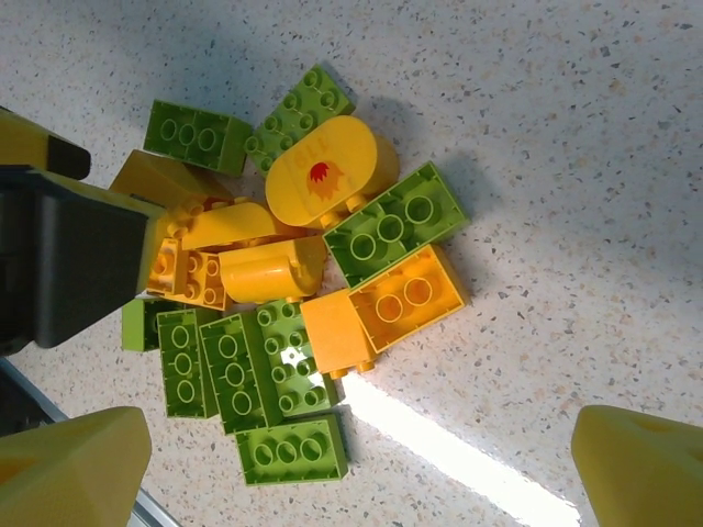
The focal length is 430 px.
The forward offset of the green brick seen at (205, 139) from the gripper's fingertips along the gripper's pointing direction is 0.189m.
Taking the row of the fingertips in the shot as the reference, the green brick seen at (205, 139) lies above it.
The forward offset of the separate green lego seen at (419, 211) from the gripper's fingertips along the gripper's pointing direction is 0.123m.
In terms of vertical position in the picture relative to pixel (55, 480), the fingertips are further up.
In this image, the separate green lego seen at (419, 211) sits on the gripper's right.
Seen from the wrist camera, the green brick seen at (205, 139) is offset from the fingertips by 0.088m left.
